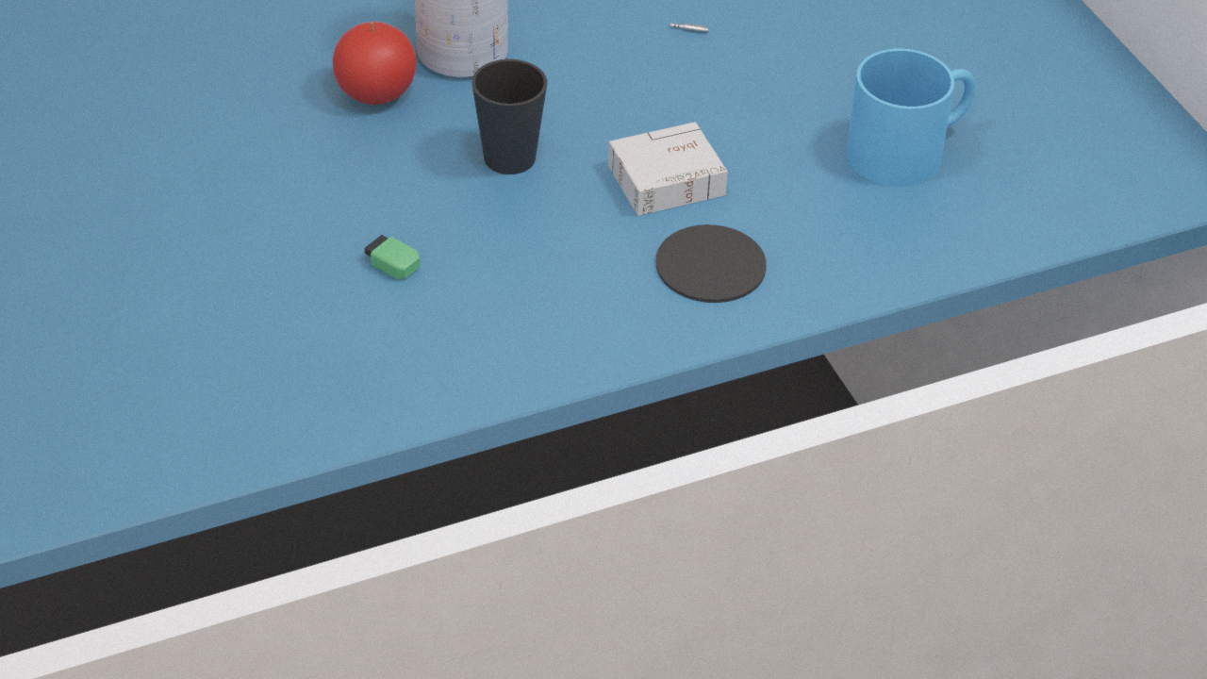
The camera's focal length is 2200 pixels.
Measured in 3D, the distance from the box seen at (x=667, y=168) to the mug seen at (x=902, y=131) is 0.21 m.
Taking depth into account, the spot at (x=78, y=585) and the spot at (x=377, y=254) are 1.01 m apart.
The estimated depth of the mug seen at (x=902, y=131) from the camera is 1.90 m.
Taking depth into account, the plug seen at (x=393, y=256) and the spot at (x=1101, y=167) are 0.64 m apart.
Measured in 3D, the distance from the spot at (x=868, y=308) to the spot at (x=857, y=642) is 0.44 m.
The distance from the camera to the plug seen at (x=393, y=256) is 1.84 m.
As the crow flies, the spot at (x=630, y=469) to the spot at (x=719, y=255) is 0.99 m.
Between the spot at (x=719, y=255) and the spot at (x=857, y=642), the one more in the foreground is the spot at (x=857, y=642).
